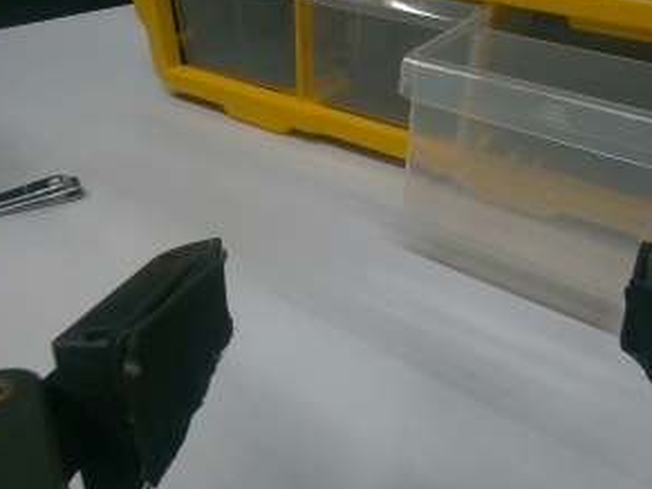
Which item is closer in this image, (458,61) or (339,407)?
(339,407)

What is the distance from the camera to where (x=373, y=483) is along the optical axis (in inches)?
6.20

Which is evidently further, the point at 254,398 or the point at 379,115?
the point at 379,115

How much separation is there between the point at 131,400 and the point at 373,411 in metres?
0.13

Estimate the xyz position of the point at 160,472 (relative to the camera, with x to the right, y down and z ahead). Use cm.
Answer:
(-2.3, 3.3, 7.3)

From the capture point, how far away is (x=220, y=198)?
290mm

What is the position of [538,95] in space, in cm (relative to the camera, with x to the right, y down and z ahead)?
(7.1, -5.0, 15.6)

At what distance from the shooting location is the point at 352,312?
217mm

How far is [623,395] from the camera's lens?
7.05 inches

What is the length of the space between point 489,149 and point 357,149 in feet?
0.53

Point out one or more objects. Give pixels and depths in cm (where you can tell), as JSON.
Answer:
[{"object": "clear plastic drawer", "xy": [574, 115]}, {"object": "clipper", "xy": [23, 198], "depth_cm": 27.9}]

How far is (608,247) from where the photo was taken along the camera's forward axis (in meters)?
0.18

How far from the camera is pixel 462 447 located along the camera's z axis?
16.6 centimetres

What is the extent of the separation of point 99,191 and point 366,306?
0.18 meters

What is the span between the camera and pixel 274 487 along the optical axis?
158 millimetres

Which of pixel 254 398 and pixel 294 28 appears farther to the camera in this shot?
pixel 294 28

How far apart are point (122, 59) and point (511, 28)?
37.8 cm

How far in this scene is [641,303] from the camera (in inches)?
3.20
